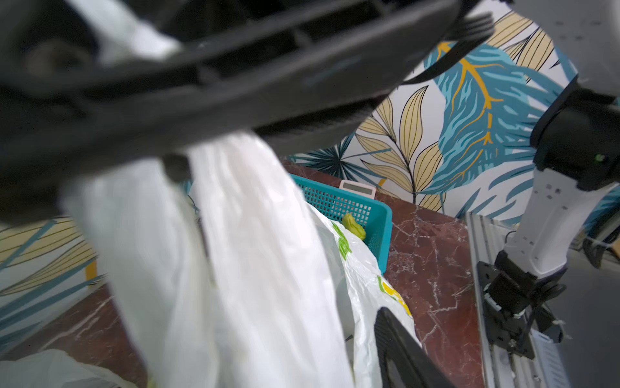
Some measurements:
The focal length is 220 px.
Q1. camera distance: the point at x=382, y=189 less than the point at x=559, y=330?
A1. no

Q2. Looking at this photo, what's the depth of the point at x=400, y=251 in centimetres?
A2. 57.6 centimetres

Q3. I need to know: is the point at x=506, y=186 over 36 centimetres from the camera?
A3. yes

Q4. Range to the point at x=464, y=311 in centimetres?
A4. 45.9 centimetres

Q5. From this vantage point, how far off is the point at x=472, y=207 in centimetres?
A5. 71.5 centimetres

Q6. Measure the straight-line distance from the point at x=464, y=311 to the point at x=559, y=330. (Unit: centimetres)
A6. 18.1 centimetres

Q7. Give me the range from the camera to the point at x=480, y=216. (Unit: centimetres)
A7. 71.5 centimetres

